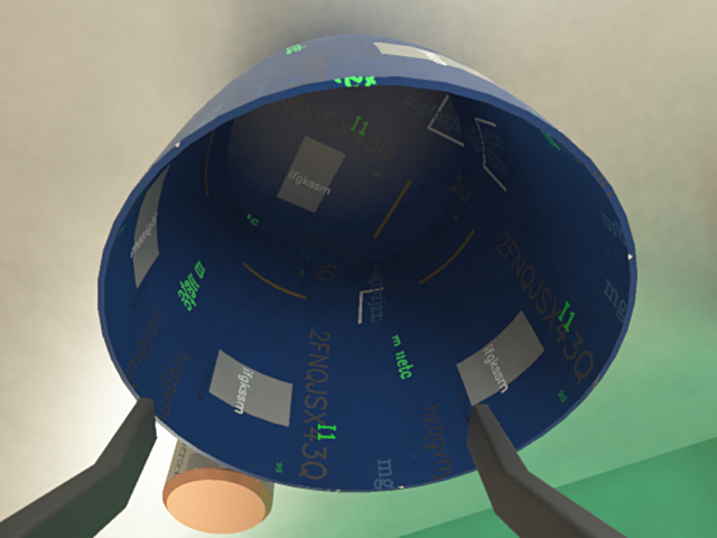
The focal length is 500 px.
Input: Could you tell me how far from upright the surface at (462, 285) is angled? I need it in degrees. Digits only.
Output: 8
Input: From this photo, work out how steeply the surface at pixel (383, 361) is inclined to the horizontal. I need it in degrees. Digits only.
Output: 84
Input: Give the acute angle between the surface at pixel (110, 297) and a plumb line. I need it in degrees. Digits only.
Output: 1
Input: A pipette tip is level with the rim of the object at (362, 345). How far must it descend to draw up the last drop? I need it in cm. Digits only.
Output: 15
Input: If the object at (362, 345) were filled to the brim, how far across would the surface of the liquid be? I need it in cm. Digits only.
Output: 17
